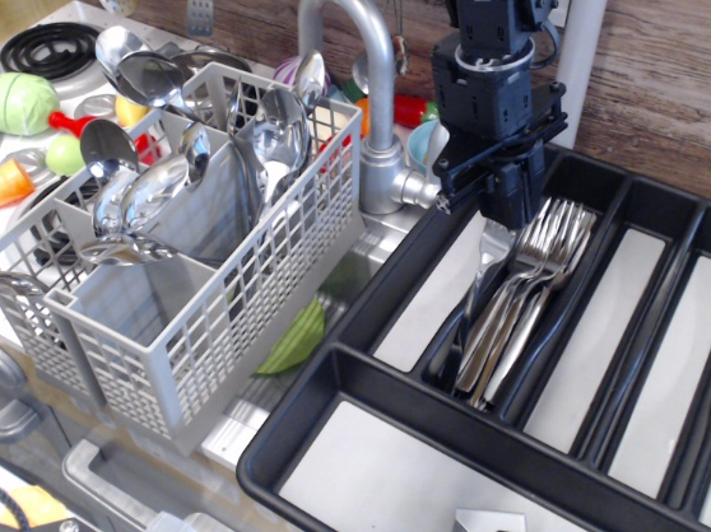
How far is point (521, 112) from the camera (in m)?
0.413
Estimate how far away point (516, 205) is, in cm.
43.9
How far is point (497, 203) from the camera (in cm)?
44.6
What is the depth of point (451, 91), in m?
0.417
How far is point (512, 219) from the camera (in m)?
0.442
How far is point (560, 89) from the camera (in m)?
0.441
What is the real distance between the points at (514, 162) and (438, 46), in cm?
7.8
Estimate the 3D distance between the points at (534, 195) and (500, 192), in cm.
3.3
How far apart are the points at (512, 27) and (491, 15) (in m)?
0.012
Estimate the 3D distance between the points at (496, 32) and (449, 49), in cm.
3.7
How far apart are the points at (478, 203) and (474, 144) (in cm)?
5.1
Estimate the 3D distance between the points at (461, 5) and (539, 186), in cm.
12.2
